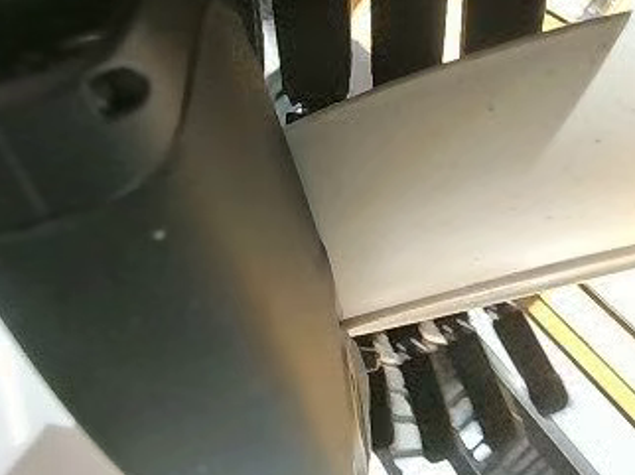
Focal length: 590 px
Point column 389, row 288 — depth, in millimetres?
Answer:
88 mm.
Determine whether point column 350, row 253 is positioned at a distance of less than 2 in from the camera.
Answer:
Nope.
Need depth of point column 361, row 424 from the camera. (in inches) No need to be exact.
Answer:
4 in.
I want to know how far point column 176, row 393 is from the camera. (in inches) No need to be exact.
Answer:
3 in.
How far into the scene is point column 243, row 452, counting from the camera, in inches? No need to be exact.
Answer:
3 in.
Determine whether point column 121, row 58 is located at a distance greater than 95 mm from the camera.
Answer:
Nope.
